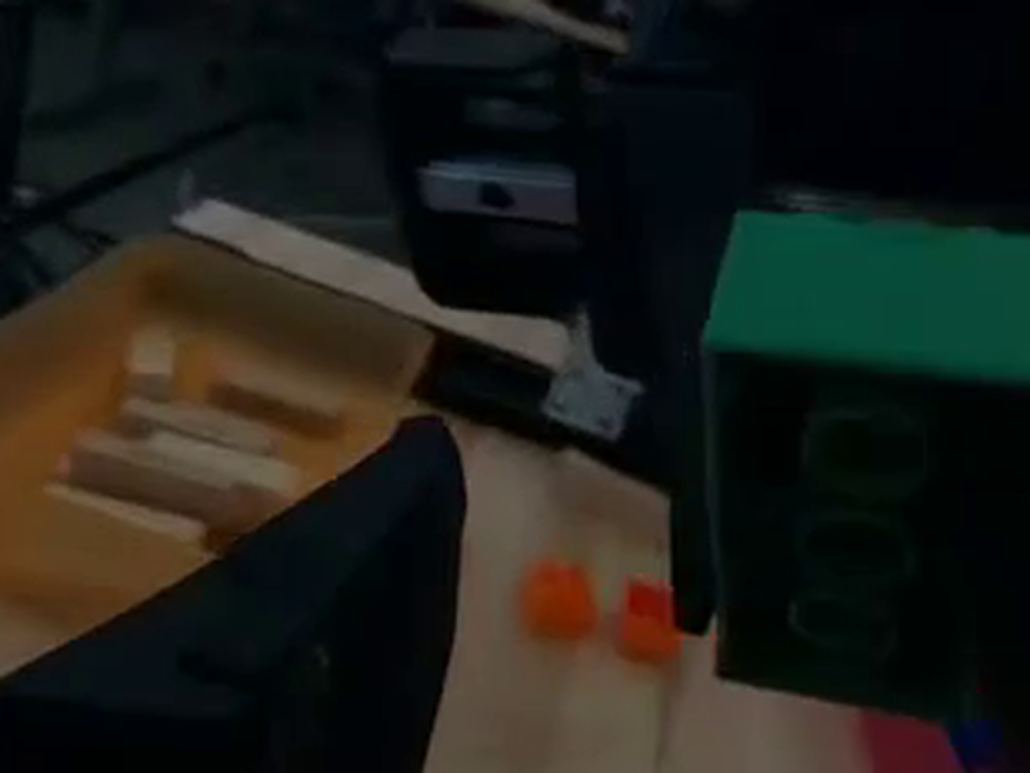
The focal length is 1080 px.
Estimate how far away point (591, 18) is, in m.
2.525
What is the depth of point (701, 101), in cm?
15.6
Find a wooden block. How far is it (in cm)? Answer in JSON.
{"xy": [245, 381], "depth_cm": 62.6}
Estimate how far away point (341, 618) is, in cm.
6.9
